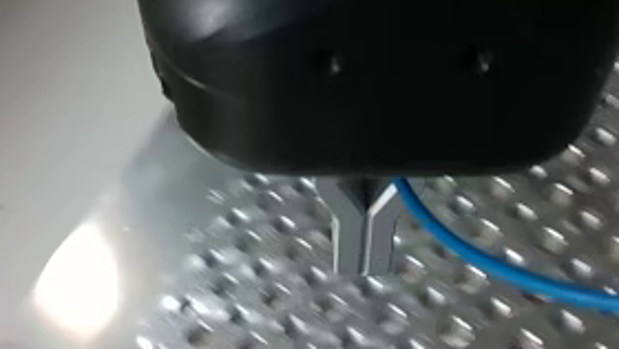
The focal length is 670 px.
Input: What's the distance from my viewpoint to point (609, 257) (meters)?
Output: 0.210
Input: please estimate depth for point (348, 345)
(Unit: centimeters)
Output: 20.7
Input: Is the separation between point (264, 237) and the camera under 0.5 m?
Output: yes
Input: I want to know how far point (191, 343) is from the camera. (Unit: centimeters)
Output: 22.0
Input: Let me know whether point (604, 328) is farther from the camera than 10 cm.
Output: yes
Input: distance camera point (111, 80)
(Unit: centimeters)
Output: 34.2
